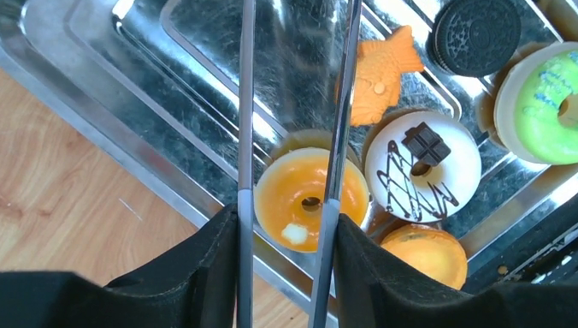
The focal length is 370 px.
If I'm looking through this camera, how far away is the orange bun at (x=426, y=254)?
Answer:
Roughly 0.229 m
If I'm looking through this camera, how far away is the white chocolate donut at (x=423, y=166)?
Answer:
Roughly 0.223 m
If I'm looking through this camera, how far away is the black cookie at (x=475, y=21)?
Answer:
Roughly 0.202 m
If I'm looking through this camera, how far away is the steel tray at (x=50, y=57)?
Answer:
Roughly 0.233 m
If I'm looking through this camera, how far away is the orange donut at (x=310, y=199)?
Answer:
Roughly 0.227 m
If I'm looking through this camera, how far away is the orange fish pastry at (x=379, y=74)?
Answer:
Roughly 0.210 m
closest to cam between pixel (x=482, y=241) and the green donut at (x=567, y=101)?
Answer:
The green donut at (x=567, y=101)
